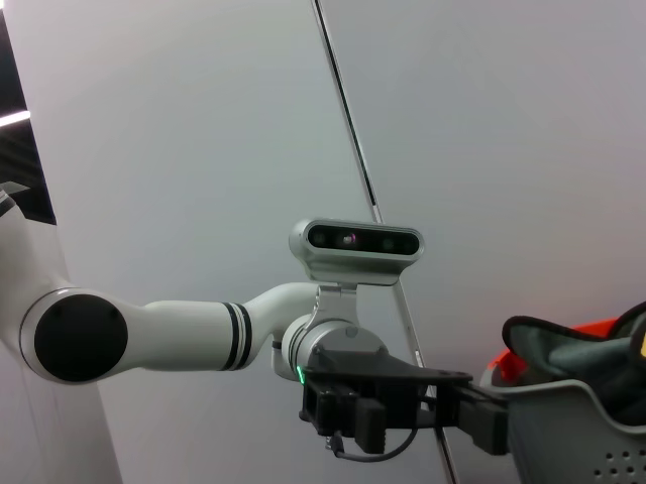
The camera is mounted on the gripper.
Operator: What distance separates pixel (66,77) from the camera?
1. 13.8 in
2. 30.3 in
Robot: 2
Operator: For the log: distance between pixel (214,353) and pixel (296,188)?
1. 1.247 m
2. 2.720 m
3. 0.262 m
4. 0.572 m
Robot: 3
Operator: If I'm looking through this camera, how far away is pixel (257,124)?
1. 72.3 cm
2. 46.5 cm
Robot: 1
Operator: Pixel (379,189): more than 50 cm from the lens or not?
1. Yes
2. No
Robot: 1
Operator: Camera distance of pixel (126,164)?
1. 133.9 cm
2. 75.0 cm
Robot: 2
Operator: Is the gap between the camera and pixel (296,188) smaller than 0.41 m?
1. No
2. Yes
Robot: 1
